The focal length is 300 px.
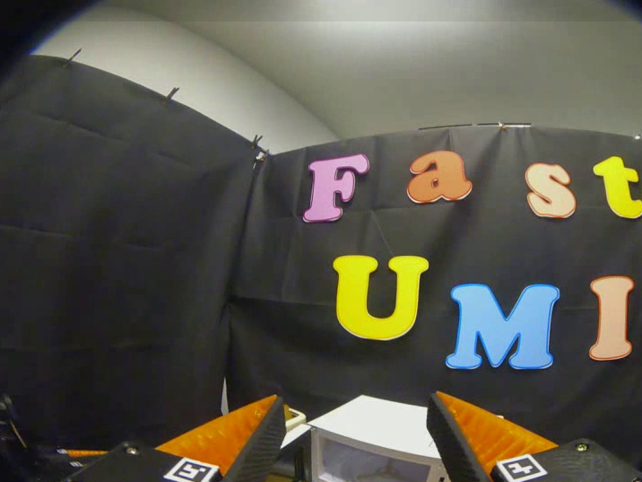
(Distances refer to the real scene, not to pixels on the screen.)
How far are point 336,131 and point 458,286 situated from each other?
2.540 meters

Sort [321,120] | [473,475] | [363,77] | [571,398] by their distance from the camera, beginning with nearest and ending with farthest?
[473,475], [571,398], [363,77], [321,120]

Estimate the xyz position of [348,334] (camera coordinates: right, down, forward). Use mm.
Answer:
(85, 340, 875)

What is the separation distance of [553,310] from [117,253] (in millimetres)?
1356

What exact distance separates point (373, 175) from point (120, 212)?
920 millimetres

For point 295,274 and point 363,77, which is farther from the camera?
point 363,77

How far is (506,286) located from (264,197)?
998 millimetres

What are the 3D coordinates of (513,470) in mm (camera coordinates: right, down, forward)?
(56, 77, 43)

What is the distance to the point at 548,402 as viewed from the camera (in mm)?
478

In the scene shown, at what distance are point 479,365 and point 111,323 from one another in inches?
46.03

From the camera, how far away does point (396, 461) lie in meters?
0.510

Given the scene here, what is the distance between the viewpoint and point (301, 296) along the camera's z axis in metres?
1.013

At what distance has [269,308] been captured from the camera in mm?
1022

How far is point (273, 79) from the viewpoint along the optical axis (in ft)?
6.857

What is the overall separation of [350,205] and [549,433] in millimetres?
1110

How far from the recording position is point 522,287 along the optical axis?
65.5 cm

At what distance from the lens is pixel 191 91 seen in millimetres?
1516

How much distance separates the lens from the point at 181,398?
850 mm

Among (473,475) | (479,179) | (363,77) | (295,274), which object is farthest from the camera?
(363,77)

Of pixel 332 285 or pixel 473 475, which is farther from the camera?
pixel 332 285

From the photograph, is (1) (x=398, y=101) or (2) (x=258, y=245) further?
(1) (x=398, y=101)

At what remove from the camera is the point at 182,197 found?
1.003 metres

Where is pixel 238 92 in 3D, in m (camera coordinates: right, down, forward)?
(-0.654, -1.294, 1.842)
